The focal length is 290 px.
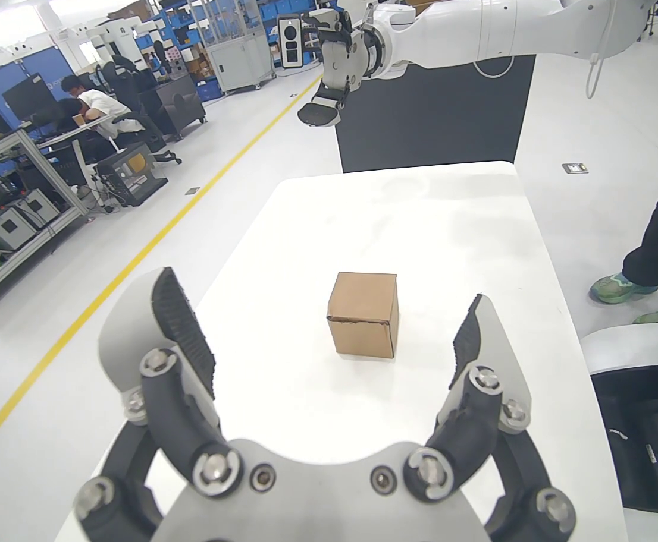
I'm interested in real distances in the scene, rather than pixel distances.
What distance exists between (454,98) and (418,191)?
675 mm

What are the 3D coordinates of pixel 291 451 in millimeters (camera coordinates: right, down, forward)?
(-45, 214, 324)

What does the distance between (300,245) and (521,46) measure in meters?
0.491

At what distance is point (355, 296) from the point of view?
1.202 feet

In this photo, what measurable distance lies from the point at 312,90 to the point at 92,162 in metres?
3.217

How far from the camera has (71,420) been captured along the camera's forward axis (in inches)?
45.75

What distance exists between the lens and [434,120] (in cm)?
113.0

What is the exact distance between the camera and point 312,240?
0.605 m

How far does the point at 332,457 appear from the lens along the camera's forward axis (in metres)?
0.310

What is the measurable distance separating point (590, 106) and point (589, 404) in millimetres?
3150

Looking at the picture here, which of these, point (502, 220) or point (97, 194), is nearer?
point (502, 220)

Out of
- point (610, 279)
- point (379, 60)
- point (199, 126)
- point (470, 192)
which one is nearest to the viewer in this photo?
point (379, 60)

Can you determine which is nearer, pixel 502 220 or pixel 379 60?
pixel 379 60

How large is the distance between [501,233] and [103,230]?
10.149 ft

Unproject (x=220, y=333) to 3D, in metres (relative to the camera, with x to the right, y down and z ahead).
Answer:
(-0.187, 0.107, 0.482)

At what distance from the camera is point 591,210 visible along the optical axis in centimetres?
144.2

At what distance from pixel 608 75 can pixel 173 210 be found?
448.6 centimetres

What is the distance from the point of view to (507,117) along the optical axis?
1069 millimetres

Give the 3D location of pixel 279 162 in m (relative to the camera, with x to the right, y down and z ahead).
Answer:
(-0.461, -1.008, 2.656)

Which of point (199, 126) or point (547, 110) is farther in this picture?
point (199, 126)

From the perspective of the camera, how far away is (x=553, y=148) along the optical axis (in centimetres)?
192.4

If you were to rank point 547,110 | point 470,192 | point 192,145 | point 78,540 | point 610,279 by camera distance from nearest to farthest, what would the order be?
point 78,540
point 470,192
point 610,279
point 547,110
point 192,145

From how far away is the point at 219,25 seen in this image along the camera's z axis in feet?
17.575
